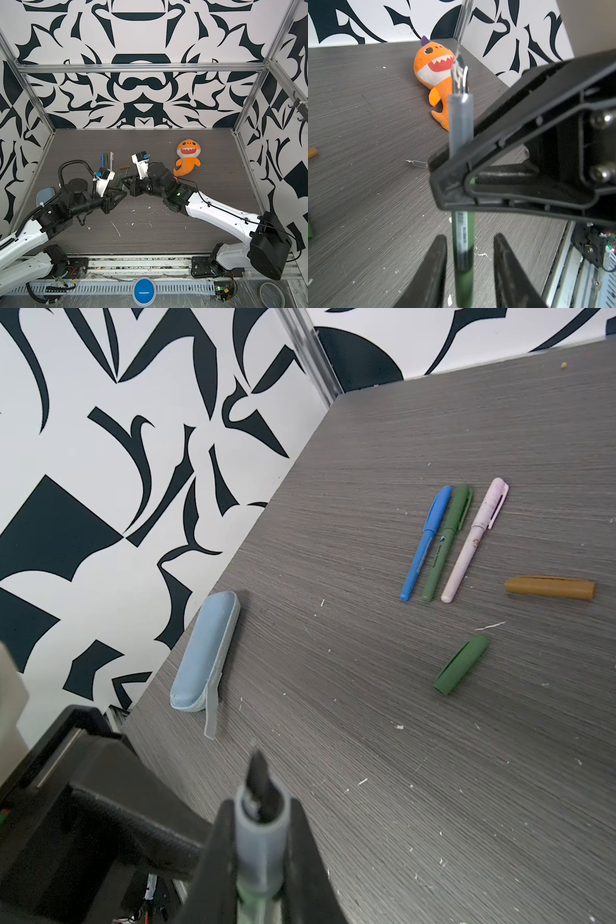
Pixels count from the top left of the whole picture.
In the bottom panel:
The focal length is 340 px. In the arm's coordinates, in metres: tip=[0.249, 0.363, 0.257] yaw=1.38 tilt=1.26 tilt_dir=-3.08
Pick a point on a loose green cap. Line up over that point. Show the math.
Loose green cap: at (462, 663)
Where the gripper would land: (470, 885)
Gap right in the image ~ 0.052 m, after correcting for the viewing angle (in raw pixels, the point is left of the landing spot)
Gap up in the image ~ 0.144 m
Image right, in the arm's axes = (cos(yaw), sin(yaw)) = (cos(1.38), sin(1.38)) = (0.190, 0.982)
Image up, in the arm's axes = (-sin(yaw), cos(yaw)) = (-0.982, 0.190)
Move = gap right * image right + gap up * image up = 0.052 * (0.190, 0.982) + 0.144 * (-0.982, 0.190) = (-0.132, 0.078) m
Goal = tip + move = (0.249, 0.363) + (-0.132, 0.078) = (0.117, 0.441) m
Distance to move = sqrt((-0.132)**2 + 0.078**2) = 0.153 m
Lined up before moving (within 0.02 m)? 0.153 >= 0.02, so no
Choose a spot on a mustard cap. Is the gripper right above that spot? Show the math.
Mustard cap: at (549, 586)
Where the gripper would land: (470, 885)
Gap right in the image ~ 0.133 m
Gap up in the image ~ 0.181 m
Image right, in the arm's axes = (cos(yaw), sin(yaw)) = (cos(1.38), sin(1.38)) = (0.190, 0.982)
Image up, in the arm's axes = (-sin(yaw), cos(yaw)) = (-0.982, 0.190)
Move = gap right * image right + gap up * image up = 0.133 * (0.190, 0.982) + 0.181 * (-0.982, 0.190) = (-0.152, 0.165) m
Goal = tip + move = (0.249, 0.363) + (-0.152, 0.165) = (0.097, 0.528) m
Distance to move = sqrt((-0.152)**2 + 0.165**2) = 0.224 m
Lined up (within 0.02 m)? 0.224 >= 0.02, so no
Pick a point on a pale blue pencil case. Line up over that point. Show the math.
Pale blue pencil case: at (205, 650)
Where the gripper would land: (470, 885)
Gap right in the image ~ -0.241 m
Gap up in the image ~ 0.267 m
Image right, in the arm's axes = (cos(yaw), sin(yaw)) = (cos(1.38), sin(1.38)) = (0.190, 0.982)
Image up, in the arm's axes = (-sin(yaw), cos(yaw)) = (-0.982, 0.190)
Move = gap right * image right + gap up * image up = -0.241 * (0.190, 0.982) + 0.267 * (-0.982, 0.190) = (-0.308, -0.186) m
Goal = tip + move = (0.249, 0.363) + (-0.308, -0.186) = (-0.059, 0.177) m
Distance to move = sqrt((-0.308)**2 + (-0.186)**2) = 0.360 m
Lined up before moving (within 0.02 m)? 0.360 >= 0.02, so no
